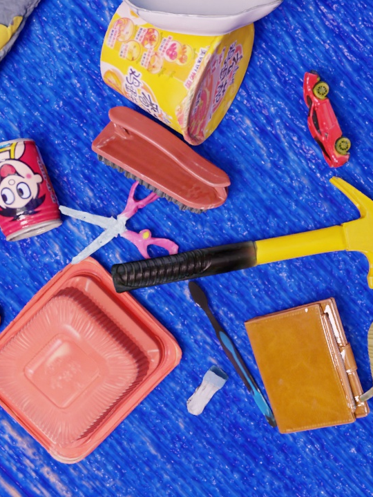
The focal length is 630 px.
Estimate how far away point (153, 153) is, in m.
0.627
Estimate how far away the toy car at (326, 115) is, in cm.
67.6
